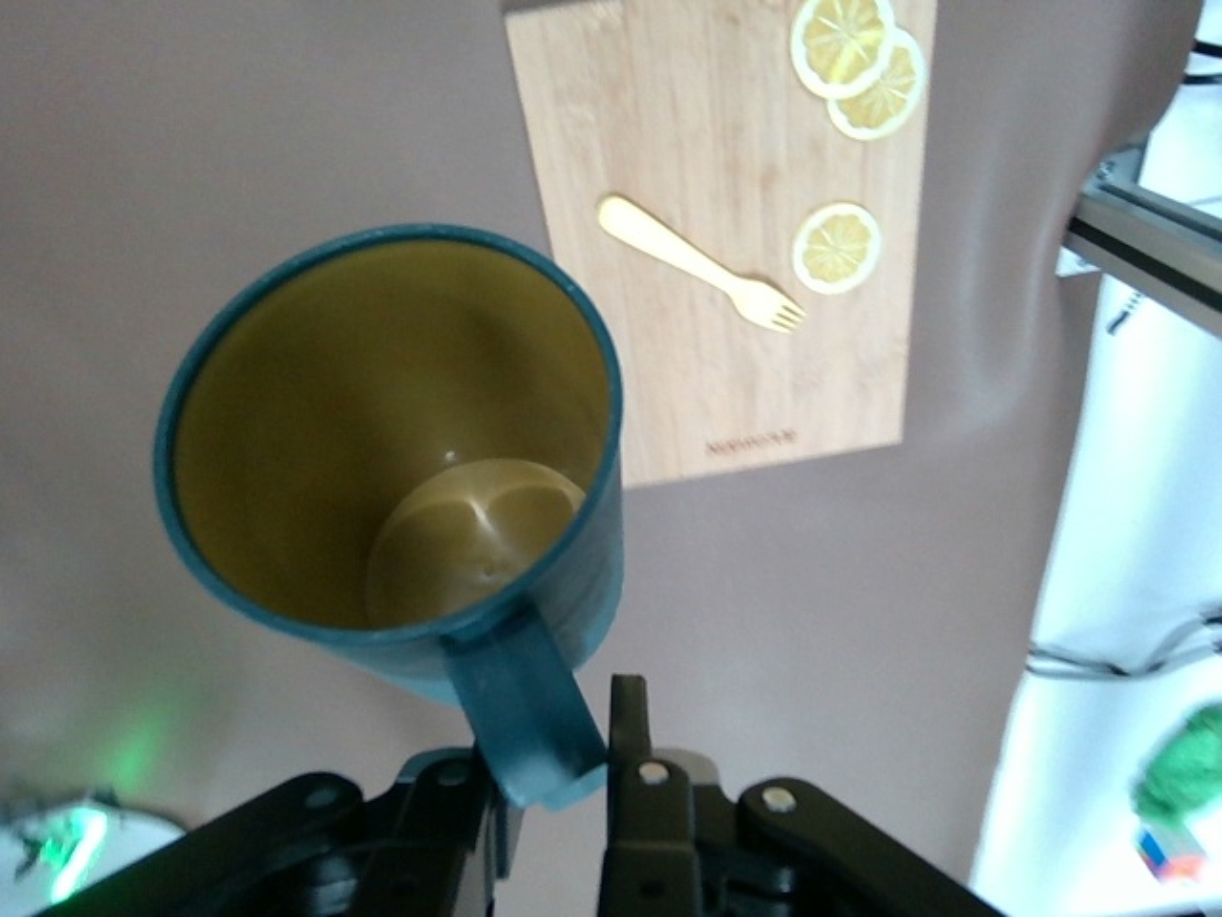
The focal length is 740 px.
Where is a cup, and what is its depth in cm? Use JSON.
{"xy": [388, 447], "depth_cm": 19.1}
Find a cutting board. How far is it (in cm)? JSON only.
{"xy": [673, 106], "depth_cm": 42.9}
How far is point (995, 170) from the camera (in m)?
0.471
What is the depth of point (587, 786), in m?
0.120
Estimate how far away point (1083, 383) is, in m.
0.575
